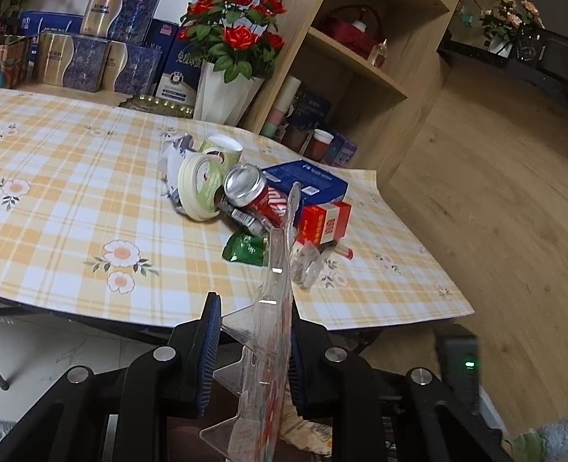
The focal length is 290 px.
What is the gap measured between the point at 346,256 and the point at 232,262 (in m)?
0.22

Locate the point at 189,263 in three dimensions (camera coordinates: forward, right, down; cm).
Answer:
(29.8, -10.1, 3.5)

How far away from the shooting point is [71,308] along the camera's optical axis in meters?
0.18

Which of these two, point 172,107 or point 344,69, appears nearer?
point 172,107

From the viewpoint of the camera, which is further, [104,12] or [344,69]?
[344,69]

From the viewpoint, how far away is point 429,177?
33.54 inches

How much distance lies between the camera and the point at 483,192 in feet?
2.24

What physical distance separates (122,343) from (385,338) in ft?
2.65

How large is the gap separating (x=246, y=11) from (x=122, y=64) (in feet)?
1.39

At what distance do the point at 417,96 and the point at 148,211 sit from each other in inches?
34.79

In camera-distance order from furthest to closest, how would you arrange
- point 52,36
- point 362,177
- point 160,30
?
point 362,177
point 160,30
point 52,36

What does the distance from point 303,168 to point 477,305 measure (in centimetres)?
59.3

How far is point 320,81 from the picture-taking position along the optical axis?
1021 millimetres

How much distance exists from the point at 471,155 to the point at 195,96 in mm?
905

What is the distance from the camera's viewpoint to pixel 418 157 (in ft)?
2.94

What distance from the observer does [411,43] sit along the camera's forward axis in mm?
783

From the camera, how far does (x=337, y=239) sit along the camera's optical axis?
18.76 inches

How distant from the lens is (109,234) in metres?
0.27

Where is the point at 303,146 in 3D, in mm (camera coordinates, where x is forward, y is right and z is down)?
(900, 64, -268)

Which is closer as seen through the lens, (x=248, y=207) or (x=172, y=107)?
(x=248, y=207)

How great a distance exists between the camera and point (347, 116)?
1.06 metres

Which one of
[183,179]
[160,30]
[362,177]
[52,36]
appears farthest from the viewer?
[362,177]

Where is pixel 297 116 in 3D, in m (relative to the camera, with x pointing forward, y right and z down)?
(1.030, 0.060, -0.428)
